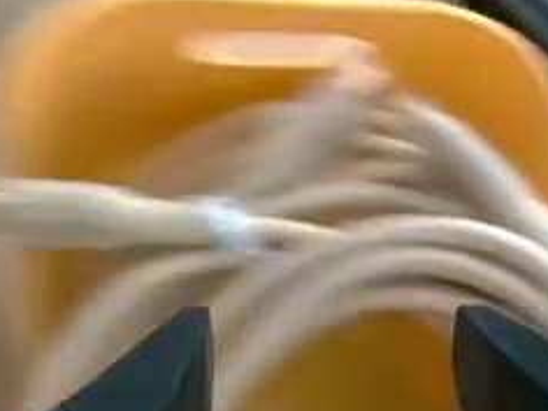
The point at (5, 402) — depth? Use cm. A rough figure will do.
21 cm.
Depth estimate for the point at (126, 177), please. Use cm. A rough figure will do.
21 cm.
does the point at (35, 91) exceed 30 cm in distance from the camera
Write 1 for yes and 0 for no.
0
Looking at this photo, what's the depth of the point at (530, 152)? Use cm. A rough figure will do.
20 cm.
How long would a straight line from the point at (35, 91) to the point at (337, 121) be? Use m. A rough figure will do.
0.07 m.
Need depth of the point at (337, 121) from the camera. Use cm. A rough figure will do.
19 cm.
